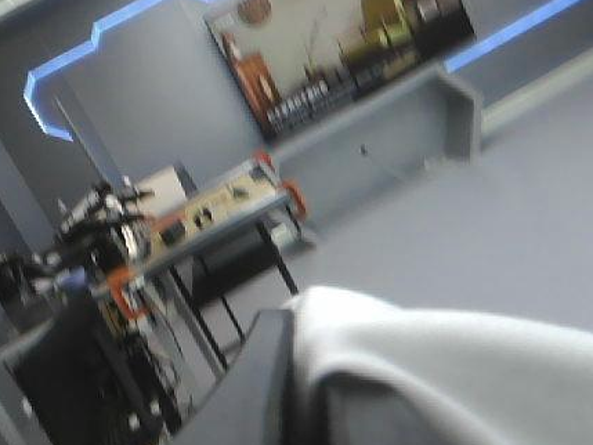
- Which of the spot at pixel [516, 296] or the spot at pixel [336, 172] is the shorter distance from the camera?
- The spot at pixel [516, 296].
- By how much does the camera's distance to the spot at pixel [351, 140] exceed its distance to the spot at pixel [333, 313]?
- 459 cm.
